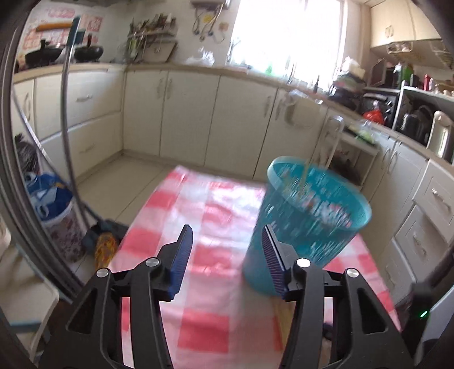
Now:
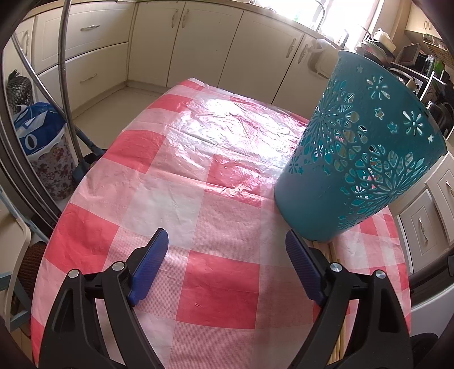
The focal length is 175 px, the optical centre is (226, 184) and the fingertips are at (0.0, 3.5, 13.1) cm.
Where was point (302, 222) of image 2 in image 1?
[263, 282]
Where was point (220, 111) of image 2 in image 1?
[201, 202]
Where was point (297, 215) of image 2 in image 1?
[258, 278]
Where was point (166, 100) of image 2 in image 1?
[159, 196]
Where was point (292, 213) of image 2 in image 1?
[254, 277]
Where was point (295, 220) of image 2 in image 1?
[257, 282]
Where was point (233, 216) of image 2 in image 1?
[212, 285]
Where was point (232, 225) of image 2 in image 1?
[211, 291]
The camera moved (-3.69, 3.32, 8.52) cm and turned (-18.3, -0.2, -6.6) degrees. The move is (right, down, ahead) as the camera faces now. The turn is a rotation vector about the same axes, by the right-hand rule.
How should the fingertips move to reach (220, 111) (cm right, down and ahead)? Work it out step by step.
In image 1: (201, 202)
Lens distortion: too large to triangulate
Depth by eye ≈ 26.2 cm
Right of the camera ≈ -0.8 cm
Down from the camera ≈ -11.6 cm
From the fingertips = (right, down, depth) - fingertips = (-0.8, -11.6, 26.2) - (0.0, 3.5, 13.1) = (-0.8, -15.1, 13.1) cm
Between the fingers? no
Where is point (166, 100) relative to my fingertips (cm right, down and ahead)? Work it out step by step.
In image 1: (159, 196)
Lens distortion: too large to triangulate
Depth by eye ≈ 23.8 cm
Right of the camera ≈ -9.2 cm
Down from the camera ≈ -13.0 cm
From the fingertips = (right, down, depth) - fingertips = (-9.2, -13.0, 23.8) - (0.0, 3.5, 13.1) = (-9.2, -16.5, 10.7) cm
Between the fingers? no
